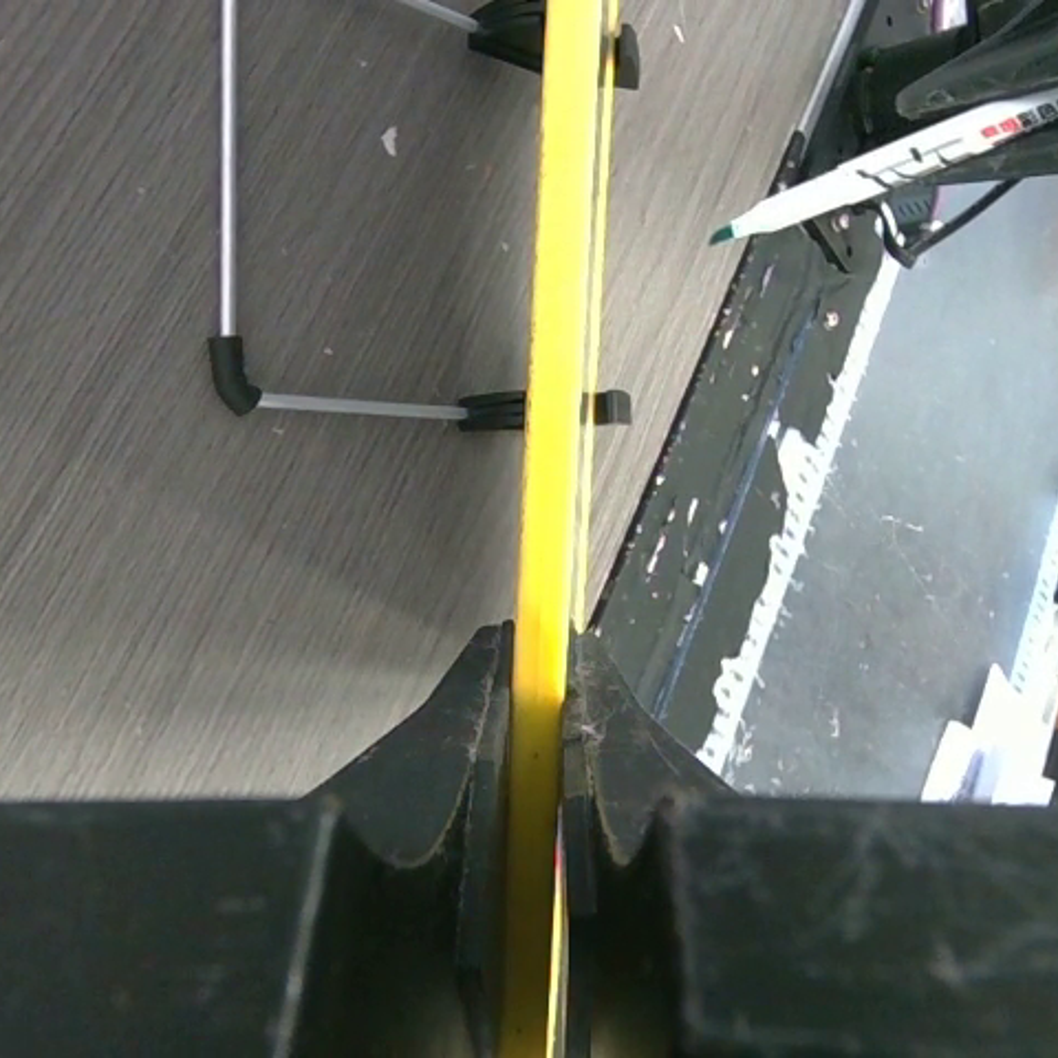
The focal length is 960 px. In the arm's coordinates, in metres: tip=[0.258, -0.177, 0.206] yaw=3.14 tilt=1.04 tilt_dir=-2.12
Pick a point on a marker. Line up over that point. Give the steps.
Marker: at (995, 122)
Spot straight below the gripper: (121, 571)
Offset right in the picture: about 0.136 m
Offset up in the picture: about 0.112 m
Picture right, in the arm's axes = (cos(yaw), sin(yaw)) = (cos(3.14), sin(3.14)) = (-1.000, 0.002)
Picture up, in the arm's axes = (-sin(yaw), cos(yaw)) = (-0.002, -1.000)
Move = offset right * picture right + offset up * picture up = 0.136 * (-1.000, 0.002) + 0.112 * (-0.002, -1.000) = (-0.136, -0.112) m
Target = tip + move = (0.258, -0.177) + (-0.136, -0.112) = (0.122, -0.289) m
Distance to move = sqrt((-0.136)^2 + (-0.112)^2) = 0.176 m
Lined up to begin with (within 0.02 m)? 0.176 >= 0.02, so no
